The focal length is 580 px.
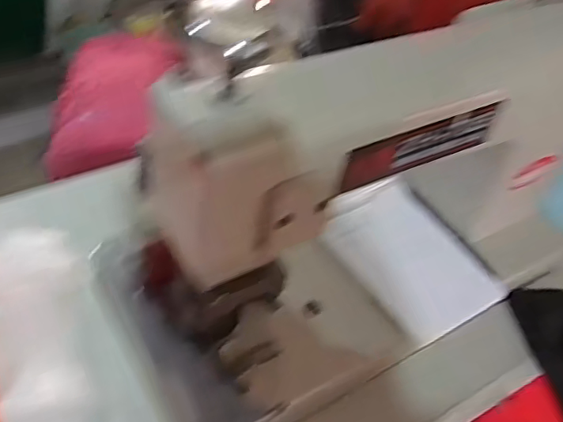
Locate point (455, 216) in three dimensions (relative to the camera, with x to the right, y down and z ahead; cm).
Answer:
(18.7, 0.4, 64.6)

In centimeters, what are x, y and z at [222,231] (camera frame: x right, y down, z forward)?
(-4.2, 1.4, 40.6)

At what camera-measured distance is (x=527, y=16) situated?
0.662 m

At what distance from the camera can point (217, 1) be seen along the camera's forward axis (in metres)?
1.907

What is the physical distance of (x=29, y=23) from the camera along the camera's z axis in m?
1.539

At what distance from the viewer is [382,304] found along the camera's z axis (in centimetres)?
56.7

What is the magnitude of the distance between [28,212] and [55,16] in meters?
1.157

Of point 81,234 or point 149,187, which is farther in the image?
point 81,234

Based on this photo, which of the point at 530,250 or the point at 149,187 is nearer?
the point at 149,187

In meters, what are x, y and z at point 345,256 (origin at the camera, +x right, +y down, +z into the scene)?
(0.062, 0.044, 0.589)

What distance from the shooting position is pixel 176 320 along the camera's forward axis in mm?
523

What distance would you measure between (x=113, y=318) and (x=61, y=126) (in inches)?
23.28

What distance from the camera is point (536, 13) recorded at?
0.654 metres

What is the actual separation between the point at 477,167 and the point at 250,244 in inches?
11.94

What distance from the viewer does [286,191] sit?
39.4 centimetres

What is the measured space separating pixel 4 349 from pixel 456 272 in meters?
0.458

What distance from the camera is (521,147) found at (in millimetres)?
759

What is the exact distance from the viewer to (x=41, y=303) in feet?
1.829

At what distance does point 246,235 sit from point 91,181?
32.4 cm

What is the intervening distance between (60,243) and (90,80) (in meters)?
0.542
